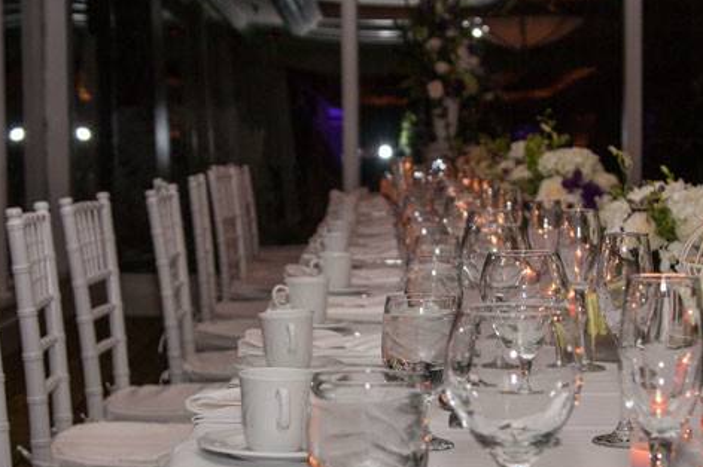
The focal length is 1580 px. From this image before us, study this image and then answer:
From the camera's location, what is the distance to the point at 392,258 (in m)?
4.38

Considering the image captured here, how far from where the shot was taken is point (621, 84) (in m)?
8.93

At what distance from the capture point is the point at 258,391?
66.5 inches

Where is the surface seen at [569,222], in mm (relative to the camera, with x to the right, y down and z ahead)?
(346, -18, 2498)

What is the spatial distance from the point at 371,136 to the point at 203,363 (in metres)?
5.21

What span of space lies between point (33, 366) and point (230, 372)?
0.93 metres

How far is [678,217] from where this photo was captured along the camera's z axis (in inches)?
98.9

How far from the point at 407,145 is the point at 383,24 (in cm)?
73

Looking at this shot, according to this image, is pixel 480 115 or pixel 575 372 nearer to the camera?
pixel 575 372

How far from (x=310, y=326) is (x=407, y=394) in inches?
40.7

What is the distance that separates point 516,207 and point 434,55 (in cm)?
440

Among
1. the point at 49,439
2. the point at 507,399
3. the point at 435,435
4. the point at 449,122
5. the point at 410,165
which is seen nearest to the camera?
the point at 507,399

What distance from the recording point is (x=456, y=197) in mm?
4295

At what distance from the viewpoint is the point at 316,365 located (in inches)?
89.5

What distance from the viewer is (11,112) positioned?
793cm

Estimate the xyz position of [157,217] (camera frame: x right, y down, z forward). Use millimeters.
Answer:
(-533, -42, 4361)

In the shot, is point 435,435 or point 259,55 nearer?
point 435,435

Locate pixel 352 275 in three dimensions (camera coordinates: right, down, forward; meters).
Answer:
(0.00, 0.10, 3.76)

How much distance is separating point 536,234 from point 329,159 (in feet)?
21.8

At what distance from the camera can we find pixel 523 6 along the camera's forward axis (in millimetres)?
9119

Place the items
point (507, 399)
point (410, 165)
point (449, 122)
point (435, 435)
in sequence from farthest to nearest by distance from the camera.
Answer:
1. point (449, 122)
2. point (410, 165)
3. point (435, 435)
4. point (507, 399)

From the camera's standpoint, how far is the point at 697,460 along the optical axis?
684mm

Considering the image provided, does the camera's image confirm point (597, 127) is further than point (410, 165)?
Yes
